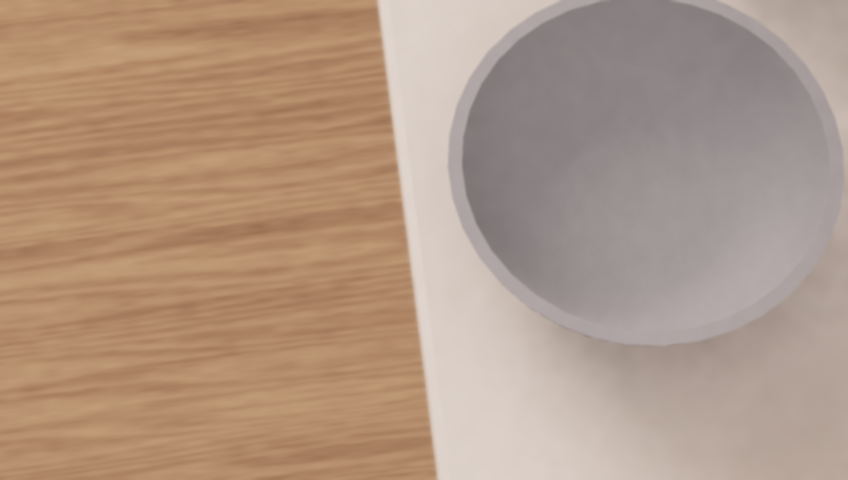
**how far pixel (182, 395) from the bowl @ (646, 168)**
664 millimetres

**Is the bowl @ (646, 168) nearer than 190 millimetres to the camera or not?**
nope

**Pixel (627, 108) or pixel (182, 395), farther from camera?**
pixel (182, 395)

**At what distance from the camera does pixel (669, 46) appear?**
412 millimetres

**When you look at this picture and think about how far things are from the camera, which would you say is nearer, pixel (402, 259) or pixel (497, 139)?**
pixel (497, 139)

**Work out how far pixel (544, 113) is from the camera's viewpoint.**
413 millimetres

